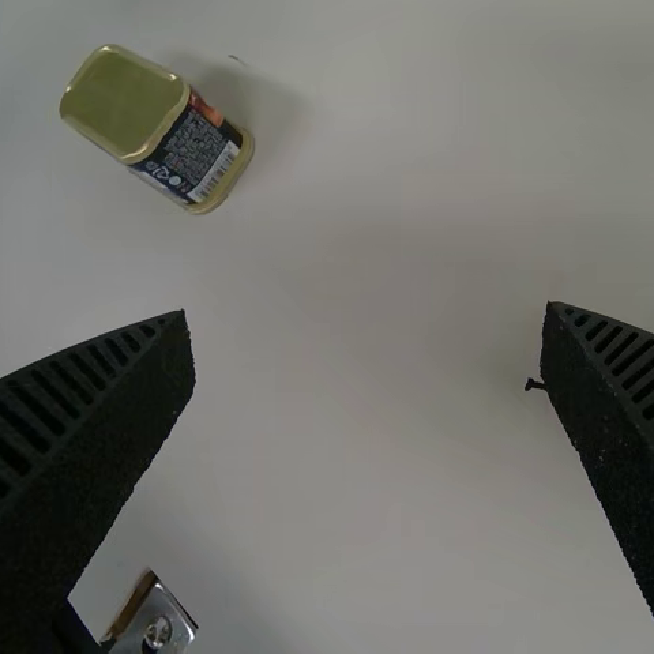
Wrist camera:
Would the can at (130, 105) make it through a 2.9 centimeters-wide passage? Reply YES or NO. NO
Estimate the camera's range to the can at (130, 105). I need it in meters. Close to 0.266 meters.
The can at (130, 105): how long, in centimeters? 10.8 centimeters.
